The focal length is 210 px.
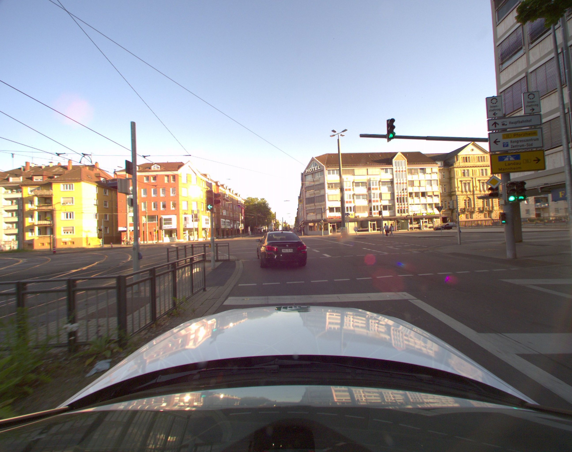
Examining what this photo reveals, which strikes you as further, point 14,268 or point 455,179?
point 455,179

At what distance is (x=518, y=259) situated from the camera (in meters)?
8.54

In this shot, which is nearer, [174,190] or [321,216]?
[321,216]

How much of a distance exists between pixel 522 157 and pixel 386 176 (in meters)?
47.1

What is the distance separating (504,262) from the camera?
824 centimetres

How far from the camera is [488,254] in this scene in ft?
32.8

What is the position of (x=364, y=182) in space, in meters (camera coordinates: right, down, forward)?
(19.06, -10.54, 54.43)

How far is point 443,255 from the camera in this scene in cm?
1050

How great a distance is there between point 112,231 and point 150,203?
1679cm

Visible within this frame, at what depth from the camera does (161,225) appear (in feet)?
168

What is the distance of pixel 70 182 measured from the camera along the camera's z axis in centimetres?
4846

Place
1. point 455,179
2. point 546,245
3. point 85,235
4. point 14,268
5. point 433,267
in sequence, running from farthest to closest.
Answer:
point 455,179, point 85,235, point 14,268, point 546,245, point 433,267

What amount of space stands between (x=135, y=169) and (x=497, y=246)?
58.1ft

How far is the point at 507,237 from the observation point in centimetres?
1395

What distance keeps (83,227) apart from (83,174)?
12.8 metres

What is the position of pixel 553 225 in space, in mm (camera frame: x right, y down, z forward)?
(32011, 41, 25980)

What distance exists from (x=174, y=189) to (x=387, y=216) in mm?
53699

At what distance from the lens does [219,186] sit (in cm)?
6979

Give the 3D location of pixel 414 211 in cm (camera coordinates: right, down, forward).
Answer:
(3095, -326, 5337)

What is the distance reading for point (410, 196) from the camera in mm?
57322

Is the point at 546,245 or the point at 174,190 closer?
the point at 546,245

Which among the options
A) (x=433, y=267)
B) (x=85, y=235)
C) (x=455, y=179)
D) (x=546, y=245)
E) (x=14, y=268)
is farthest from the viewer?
(x=455, y=179)

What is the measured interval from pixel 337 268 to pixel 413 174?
183 feet
